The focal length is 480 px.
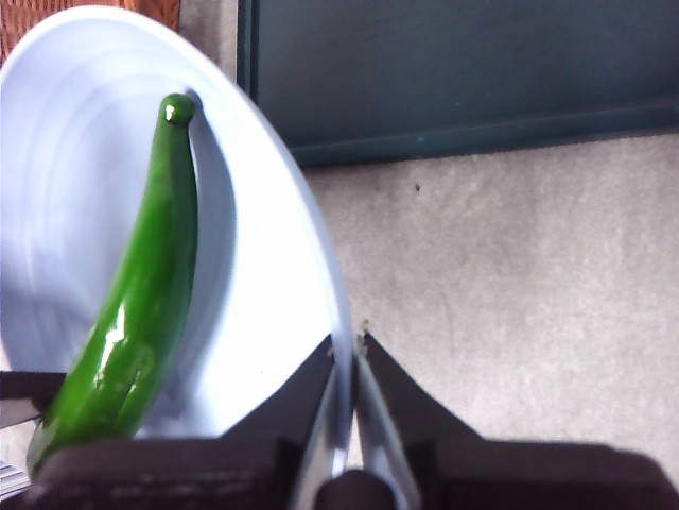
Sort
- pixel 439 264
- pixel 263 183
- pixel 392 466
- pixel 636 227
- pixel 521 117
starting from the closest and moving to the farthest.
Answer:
pixel 392 466 → pixel 263 183 → pixel 636 227 → pixel 521 117 → pixel 439 264

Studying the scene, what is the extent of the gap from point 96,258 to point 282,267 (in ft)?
0.34

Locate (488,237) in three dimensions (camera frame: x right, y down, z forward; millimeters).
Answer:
(67, -8, 227)

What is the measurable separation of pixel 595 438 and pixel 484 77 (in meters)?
0.17

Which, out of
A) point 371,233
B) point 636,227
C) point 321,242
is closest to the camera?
point 321,242

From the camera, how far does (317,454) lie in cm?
9.0

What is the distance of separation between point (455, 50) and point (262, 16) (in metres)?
0.14

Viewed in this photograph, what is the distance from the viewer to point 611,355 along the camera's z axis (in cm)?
19.9

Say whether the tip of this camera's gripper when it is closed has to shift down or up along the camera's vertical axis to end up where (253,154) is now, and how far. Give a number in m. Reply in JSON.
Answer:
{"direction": "up", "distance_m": 0.061}

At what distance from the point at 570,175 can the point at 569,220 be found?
0.02 meters

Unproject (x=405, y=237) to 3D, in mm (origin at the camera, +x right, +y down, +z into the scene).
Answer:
(30, -8, 250)

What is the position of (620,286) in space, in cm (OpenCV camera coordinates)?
(11.2, 1.4, 19.8)

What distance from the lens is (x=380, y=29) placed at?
25.5cm

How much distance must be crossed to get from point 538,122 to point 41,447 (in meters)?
0.24

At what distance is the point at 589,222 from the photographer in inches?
8.04

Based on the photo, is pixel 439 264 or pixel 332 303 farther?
pixel 439 264

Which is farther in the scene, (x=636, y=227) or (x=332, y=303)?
(x=636, y=227)

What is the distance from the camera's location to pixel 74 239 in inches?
8.19

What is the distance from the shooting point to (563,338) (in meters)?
0.21

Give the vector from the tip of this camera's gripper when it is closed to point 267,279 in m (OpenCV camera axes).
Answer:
(-0.028, -0.021, 0.037)

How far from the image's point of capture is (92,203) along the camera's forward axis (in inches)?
7.97

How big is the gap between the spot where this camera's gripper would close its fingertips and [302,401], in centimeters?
3.3

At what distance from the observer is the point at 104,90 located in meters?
0.18

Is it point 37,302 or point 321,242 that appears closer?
point 321,242

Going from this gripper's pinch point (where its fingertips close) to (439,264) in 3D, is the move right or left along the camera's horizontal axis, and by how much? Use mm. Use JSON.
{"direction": "right", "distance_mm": 45}

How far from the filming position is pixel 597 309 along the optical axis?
202 millimetres

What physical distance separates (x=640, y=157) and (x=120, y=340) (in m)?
0.21
